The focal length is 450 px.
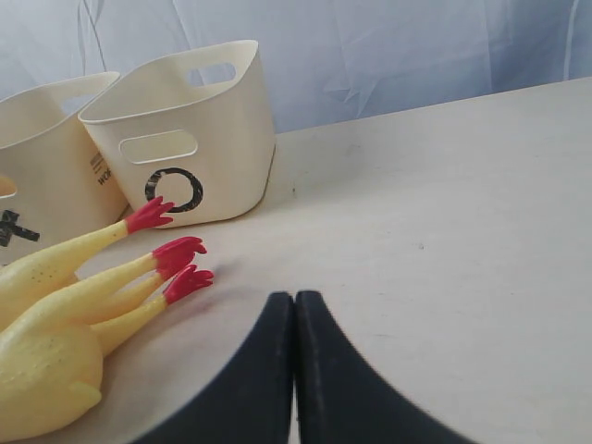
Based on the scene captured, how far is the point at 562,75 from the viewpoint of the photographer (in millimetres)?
717

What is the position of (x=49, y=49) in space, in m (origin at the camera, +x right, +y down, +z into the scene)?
(-0.428, -0.268, 0.805)

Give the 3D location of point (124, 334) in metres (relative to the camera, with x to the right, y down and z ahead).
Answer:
(-0.133, 0.103, 0.360)

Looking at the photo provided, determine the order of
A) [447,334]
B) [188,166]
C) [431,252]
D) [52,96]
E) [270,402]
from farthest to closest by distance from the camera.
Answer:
[52,96], [188,166], [431,252], [447,334], [270,402]

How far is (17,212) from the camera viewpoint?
48.1cm

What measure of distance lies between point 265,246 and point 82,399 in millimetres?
208

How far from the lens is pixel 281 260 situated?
0.430 meters

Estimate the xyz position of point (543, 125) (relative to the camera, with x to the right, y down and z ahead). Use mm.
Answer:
(288, -89, 531)

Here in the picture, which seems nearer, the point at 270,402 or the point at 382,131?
the point at 270,402

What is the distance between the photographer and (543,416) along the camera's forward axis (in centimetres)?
26.2

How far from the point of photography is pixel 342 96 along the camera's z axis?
79.4 centimetres

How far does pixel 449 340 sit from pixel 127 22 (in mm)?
707

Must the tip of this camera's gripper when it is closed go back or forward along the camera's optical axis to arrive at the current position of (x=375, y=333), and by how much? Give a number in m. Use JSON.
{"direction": "forward", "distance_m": 0.215}

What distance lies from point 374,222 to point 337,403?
0.386 m

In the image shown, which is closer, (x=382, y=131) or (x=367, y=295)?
(x=367, y=295)

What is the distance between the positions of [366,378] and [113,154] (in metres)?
0.454

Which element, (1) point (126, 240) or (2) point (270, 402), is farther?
(1) point (126, 240)

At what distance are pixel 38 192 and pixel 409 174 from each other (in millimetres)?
393

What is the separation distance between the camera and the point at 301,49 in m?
0.756

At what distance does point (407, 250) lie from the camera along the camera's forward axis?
1.322 feet

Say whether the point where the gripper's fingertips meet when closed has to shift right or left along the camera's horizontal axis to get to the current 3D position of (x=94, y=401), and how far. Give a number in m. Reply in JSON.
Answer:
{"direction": "left", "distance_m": 0.132}

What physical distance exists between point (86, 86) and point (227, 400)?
0.683 meters

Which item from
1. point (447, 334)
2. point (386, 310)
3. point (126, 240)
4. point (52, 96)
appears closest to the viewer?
point (447, 334)

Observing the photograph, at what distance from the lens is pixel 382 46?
73.7 centimetres

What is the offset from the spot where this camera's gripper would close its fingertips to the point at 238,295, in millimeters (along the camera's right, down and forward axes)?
(-49, 50, 283)

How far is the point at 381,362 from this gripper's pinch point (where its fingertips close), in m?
0.218

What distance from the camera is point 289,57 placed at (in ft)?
2.514
